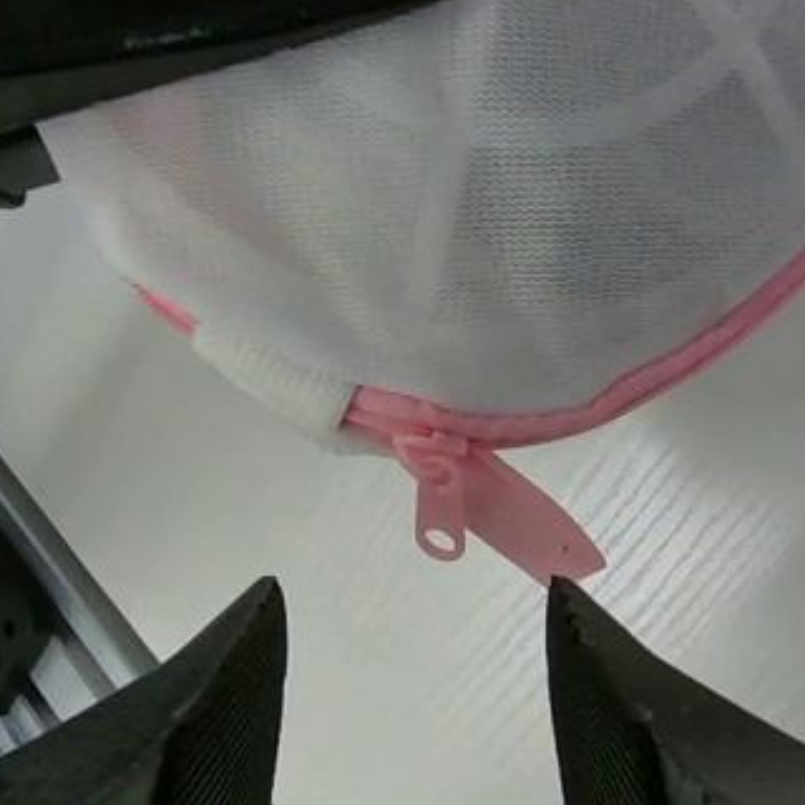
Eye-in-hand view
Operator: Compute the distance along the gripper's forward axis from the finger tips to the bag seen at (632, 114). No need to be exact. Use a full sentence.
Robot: Counting only the direction the gripper points, the bag seen at (632, 114) is ahead of the jaw tips by 4 centimetres.
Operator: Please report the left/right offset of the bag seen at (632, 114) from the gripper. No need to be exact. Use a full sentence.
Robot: To line the gripper up with the bag seen at (632, 114), it needs to move 3 centimetres right.
